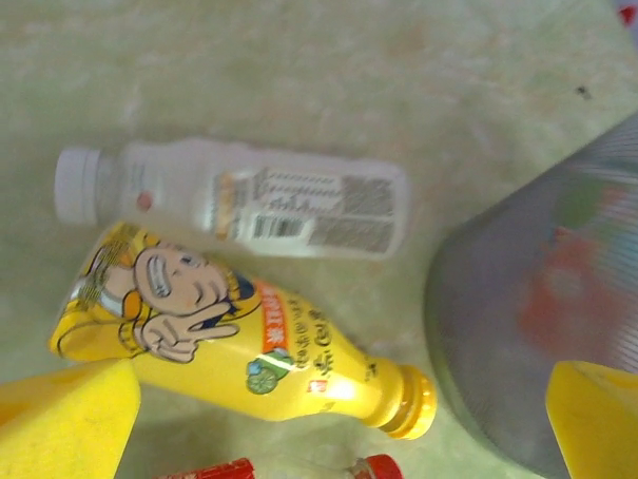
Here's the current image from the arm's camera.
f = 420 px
**Question:** To put the white cap @ 78,163 on the opposite side of the yellow bottle @ 209,333 in the camera's view, should it be moved right or left?
1: left 2: right
**Answer:** 2

**Question:** If the robot clears objects from right to left in the image, which does it pick first, the white cap @ 78,163 or the yellow bottle @ 209,333?
1: the white cap 2: the yellow bottle
**Answer:** 2

